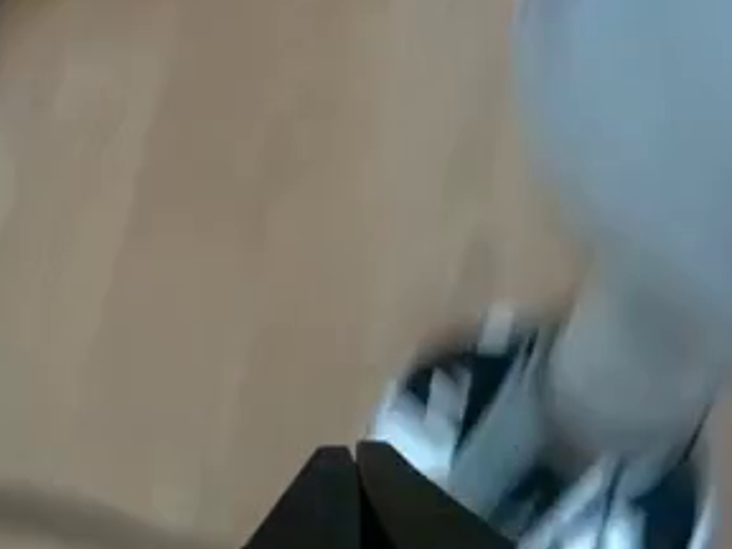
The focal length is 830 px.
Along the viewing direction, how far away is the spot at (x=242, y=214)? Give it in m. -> About 0.283 m.
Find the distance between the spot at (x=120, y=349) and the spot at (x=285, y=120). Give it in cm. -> I get 10.5 cm.
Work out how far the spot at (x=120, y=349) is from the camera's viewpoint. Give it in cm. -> The spot at (x=120, y=349) sits about 25.4 cm away.
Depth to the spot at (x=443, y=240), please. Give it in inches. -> The depth is 11.1 in.
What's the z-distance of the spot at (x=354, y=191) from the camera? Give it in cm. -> Close to 29.0 cm.
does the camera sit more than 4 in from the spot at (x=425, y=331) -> Yes.
